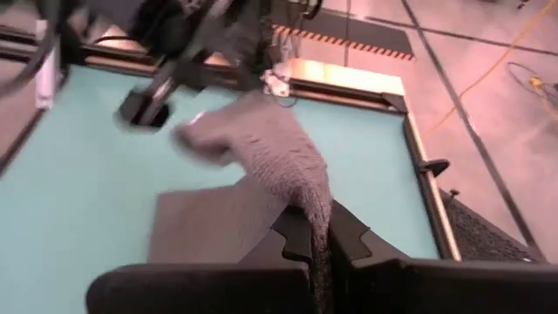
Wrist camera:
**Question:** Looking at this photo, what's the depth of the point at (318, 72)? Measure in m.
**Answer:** The depth is 0.786 meters.

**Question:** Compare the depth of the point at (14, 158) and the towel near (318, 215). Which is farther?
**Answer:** The point at (14, 158) sits farther back.

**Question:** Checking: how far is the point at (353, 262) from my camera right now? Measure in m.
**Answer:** It's about 0.060 meters away.

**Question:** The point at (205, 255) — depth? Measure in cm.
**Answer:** Roughly 44.5 centimeters from the viewpoint.

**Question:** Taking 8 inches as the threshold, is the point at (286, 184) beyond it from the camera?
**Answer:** No.

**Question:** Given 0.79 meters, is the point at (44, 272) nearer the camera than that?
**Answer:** Yes.

